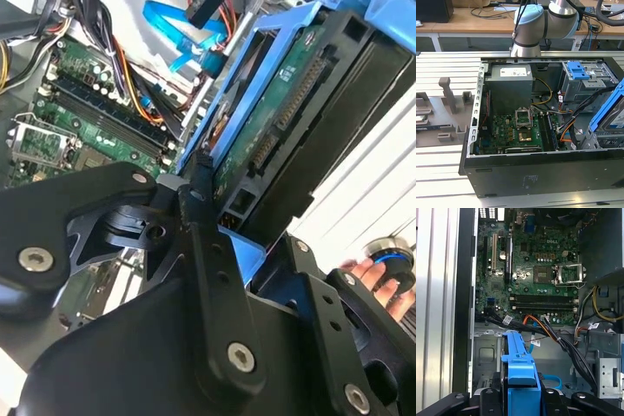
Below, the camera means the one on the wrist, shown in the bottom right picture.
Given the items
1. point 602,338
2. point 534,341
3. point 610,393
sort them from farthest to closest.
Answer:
point 534,341
point 602,338
point 610,393

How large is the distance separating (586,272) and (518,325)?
0.203 m

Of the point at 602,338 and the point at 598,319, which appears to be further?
the point at 598,319

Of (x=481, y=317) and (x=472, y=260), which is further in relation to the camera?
(x=481, y=317)

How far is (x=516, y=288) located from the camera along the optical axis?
409 millimetres

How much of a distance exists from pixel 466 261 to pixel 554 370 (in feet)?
1.072

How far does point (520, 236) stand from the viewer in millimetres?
419

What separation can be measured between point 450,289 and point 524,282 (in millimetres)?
181

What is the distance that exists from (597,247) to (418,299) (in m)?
0.416

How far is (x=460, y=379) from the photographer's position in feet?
0.754

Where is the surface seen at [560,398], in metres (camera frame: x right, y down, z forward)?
(0.026, 0.055, 0.110)

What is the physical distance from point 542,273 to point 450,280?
0.224 meters

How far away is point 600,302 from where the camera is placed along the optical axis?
44.3 cm

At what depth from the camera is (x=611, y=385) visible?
269 mm

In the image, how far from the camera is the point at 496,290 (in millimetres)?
401

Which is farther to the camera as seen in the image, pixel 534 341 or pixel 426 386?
pixel 426 386

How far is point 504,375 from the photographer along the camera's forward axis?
0.417ft

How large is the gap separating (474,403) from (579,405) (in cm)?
6.7

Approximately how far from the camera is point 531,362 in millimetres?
130

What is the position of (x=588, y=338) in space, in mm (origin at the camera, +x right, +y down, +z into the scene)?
(137, 53, 354)

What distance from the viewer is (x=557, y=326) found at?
1.393 ft

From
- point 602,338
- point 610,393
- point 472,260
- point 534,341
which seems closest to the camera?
point 472,260

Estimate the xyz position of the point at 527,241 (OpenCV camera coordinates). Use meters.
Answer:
(0.018, -0.172, 0.421)
